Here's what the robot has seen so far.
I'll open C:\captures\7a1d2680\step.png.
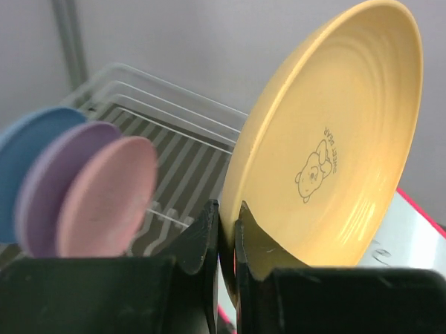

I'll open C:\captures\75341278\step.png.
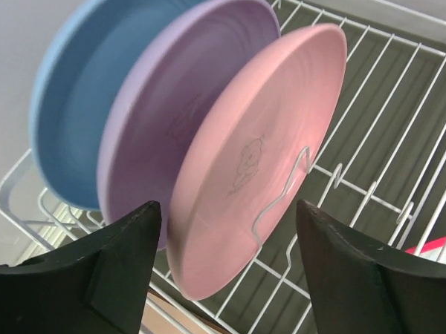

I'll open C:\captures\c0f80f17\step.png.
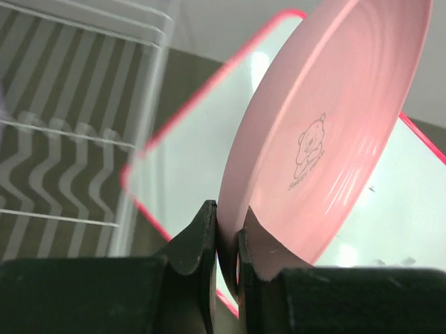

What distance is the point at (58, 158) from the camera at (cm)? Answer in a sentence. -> Looking through the camera, the point at (58, 158) is about 37.7 centimeters away.
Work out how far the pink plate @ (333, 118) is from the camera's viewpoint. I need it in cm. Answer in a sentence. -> The pink plate @ (333, 118) has a depth from the camera of 19.2 centimeters.
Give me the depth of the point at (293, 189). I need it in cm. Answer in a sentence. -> The z-distance from the camera to the point at (293, 189) is 19.6 centimeters.
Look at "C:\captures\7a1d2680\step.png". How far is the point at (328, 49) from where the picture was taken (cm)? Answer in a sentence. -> As far as I can tell, the point at (328, 49) is 14.8 centimeters from the camera.
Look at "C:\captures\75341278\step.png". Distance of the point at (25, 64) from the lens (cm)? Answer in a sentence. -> The estimated depth of the point at (25, 64) from the camera is 27.8 centimeters.
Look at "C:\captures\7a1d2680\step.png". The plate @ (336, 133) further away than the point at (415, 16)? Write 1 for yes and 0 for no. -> 0
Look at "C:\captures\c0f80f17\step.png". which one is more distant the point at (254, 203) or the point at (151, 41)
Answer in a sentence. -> Ranking the point at (254, 203) and the point at (151, 41) by depth, the farther comes out as the point at (151, 41).
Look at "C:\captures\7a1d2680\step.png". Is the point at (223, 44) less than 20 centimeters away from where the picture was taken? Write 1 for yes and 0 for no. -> 0
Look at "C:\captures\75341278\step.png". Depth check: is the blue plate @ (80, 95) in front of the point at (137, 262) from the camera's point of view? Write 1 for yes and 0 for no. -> 0
